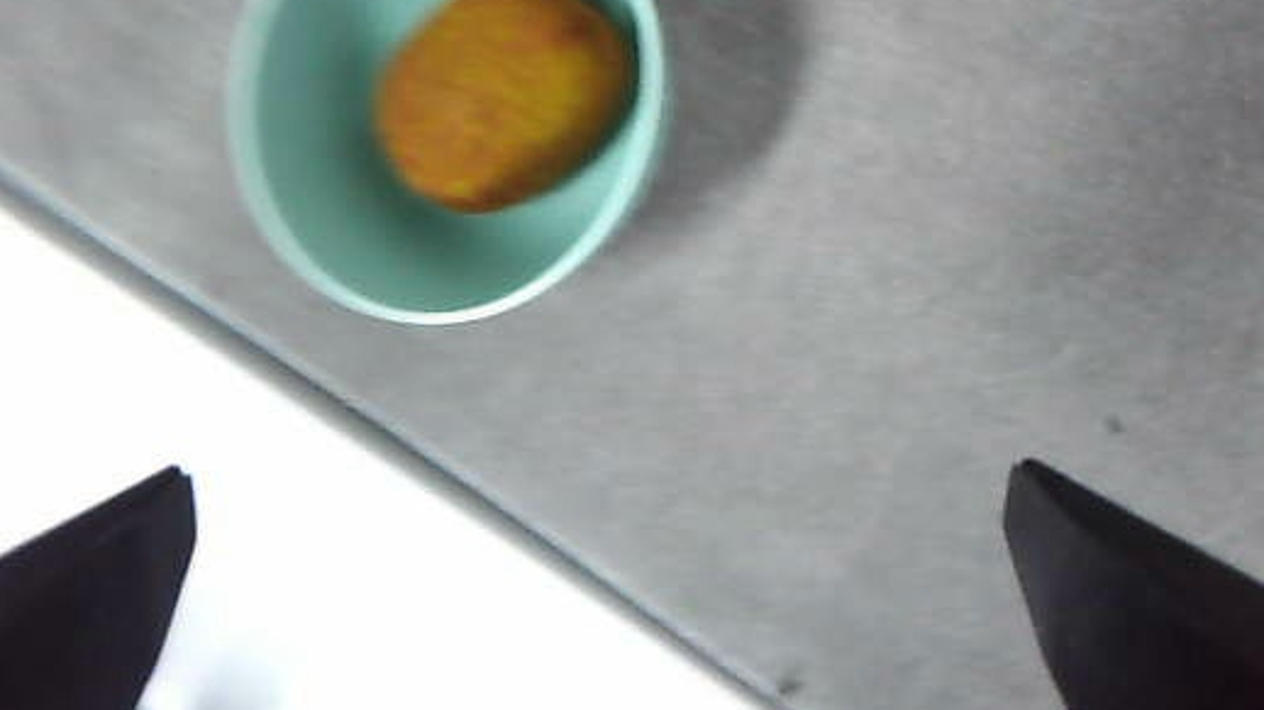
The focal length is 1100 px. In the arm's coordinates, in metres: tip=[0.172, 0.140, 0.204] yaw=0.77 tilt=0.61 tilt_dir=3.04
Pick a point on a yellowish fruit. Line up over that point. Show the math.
Yellowish fruit: at (503, 89)
Where the gripper would land: (884, 400)
Error right in the picture ≈ -0.085 m
Error up in the picture ≈ 0.079 m
Picture right, in the arm's axes = (cos(yaw), sin(yaw)) = (cos(0.77), sin(0.77)) = (0.718, 0.696)
Picture up, in the arm's axes = (-sin(yaw), cos(yaw)) = (-0.696, 0.718)
Move = error right · picture right + error up · picture up = -0.085 · (0.718, 0.696) + 0.079 · (-0.696, 0.718) = (-0.116, -0.002) m
Goal = tip + move = (0.172, 0.140) + (-0.116, -0.002) = (0.056, 0.138) m
Length of the move = √((-0.116)² + (-0.002)²) = 0.116 m
Lined up before the move (within 0.02 m)? 0.116 ≥ 0.02, so no
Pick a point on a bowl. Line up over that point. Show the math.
Bowl: at (301, 174)
Where the gripper would land: (884, 400)
Error right in the picture ≈ -0.148 m
Error up in the picture ≈ 0.060 m
Picture right, in the arm's axes = (cos(yaw), sin(yaw)) = (cos(0.77), sin(0.77)) = (0.718, 0.696)
Picture up, in the arm's axes = (-sin(yaw), cos(yaw)) = (-0.696, 0.718)
Move = error right · picture right + error up · picture up = -0.148 · (0.718, 0.696) + 0.060 · (-0.696, 0.718) = (-0.148, -0.060) m
Goal = tip + move = (0.172, 0.140) + (-0.148, -0.060) = (0.024, 0.080) m
Length of the move = √((-0.148)² + (-0.060)²) = 0.160 m
Lined up before the move (within 0.02 m)? 0.160 ≥ 0.02, so no
